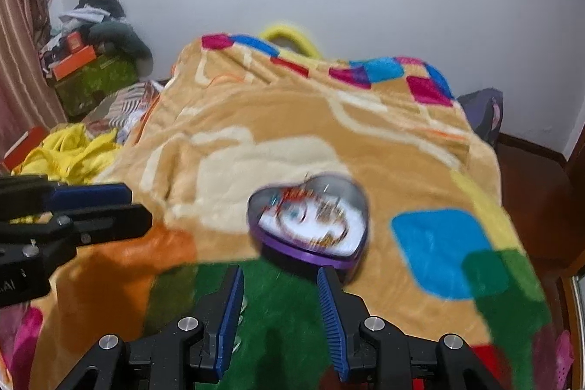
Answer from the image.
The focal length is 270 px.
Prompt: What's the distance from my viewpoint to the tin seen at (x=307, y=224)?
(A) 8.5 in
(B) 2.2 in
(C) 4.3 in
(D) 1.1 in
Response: A

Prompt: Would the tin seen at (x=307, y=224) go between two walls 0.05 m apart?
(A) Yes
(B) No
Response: B

